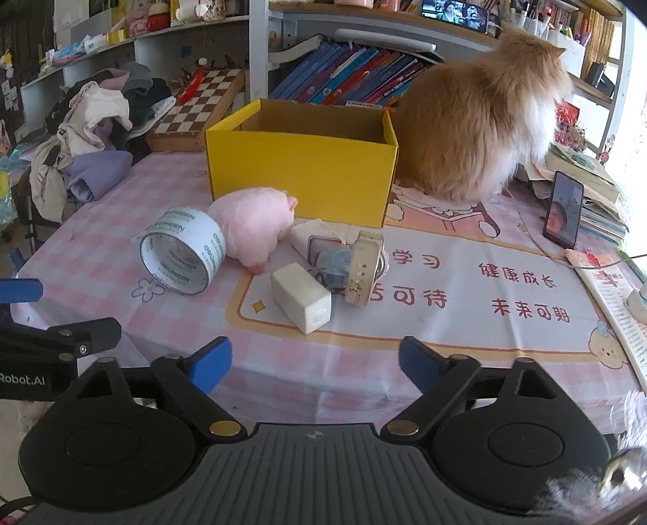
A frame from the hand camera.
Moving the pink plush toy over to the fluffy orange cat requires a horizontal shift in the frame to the right.
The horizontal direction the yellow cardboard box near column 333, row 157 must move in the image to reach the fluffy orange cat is right.
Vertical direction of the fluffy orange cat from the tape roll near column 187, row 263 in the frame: up
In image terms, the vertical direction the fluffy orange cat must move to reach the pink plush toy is down.
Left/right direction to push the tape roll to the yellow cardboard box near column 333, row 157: right.
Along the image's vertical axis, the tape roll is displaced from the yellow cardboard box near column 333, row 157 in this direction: down.
